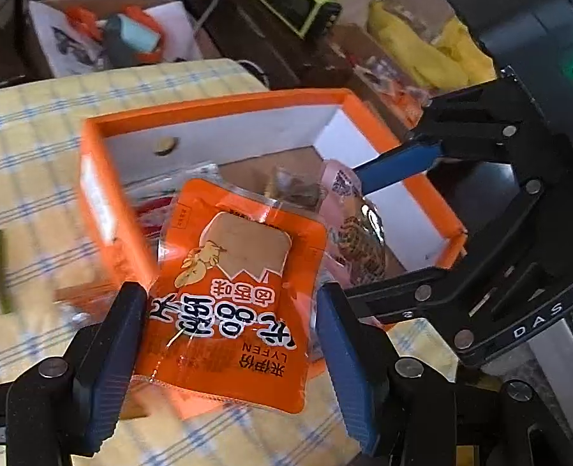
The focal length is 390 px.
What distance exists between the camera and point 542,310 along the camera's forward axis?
0.358ft

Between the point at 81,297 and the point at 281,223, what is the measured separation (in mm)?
141

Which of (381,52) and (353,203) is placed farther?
(381,52)

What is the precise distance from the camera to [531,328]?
0.110 meters

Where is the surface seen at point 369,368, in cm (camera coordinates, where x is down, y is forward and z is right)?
(3.0, 8.3, 1.9)

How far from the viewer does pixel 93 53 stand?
1.928 feet

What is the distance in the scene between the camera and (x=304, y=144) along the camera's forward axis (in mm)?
389

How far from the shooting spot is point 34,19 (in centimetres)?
47.8

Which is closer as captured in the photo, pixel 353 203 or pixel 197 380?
pixel 197 380

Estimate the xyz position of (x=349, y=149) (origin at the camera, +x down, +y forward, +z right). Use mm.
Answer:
(-79, 369, 61)

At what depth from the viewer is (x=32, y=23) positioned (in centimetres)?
47.7

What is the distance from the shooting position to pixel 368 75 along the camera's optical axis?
0.852 metres

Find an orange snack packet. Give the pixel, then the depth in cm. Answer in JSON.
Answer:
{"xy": [233, 291], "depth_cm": 12.1}

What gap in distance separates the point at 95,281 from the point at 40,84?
0.203 metres

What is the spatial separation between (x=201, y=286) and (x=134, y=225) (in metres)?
0.081

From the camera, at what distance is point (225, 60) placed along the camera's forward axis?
428 millimetres

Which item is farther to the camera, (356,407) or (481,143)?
(481,143)

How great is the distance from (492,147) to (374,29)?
1060 millimetres

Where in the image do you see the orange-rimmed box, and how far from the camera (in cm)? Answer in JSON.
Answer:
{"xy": [99, 175], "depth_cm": 19.2}
